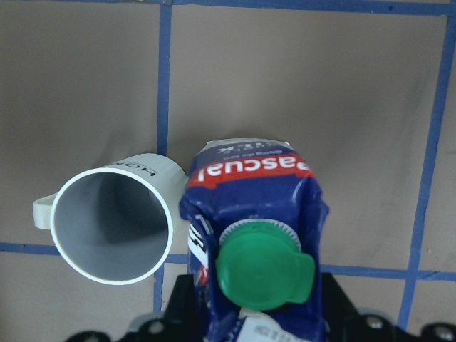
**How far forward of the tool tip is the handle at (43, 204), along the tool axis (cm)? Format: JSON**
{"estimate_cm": 7.8}

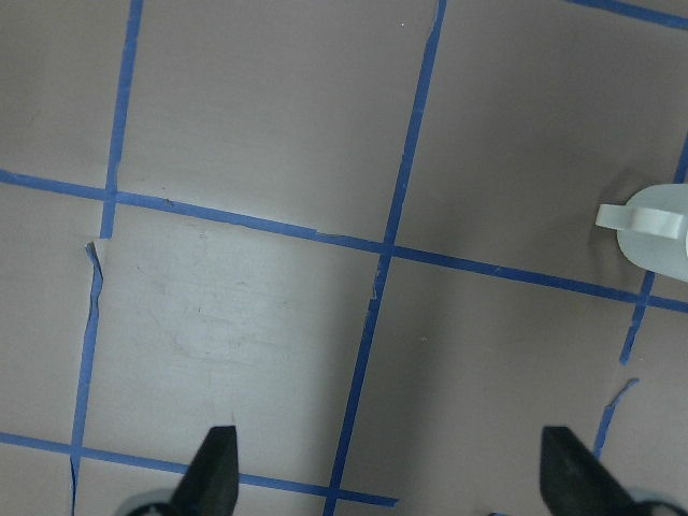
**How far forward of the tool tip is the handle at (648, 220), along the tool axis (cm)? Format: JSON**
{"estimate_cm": 21.4}

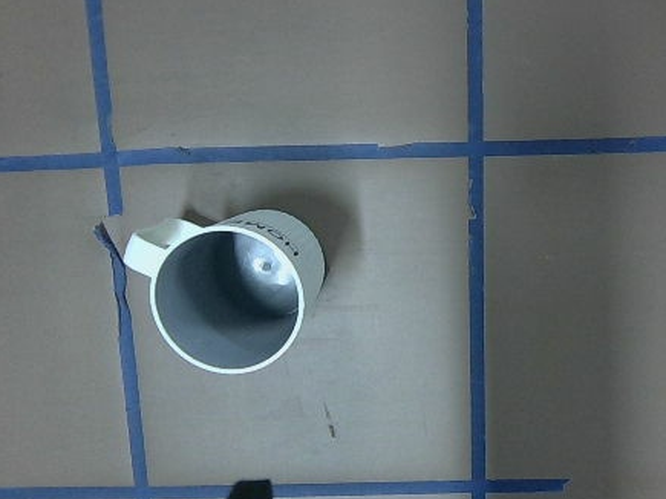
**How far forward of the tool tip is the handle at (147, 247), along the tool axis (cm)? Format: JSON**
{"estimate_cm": 24.0}

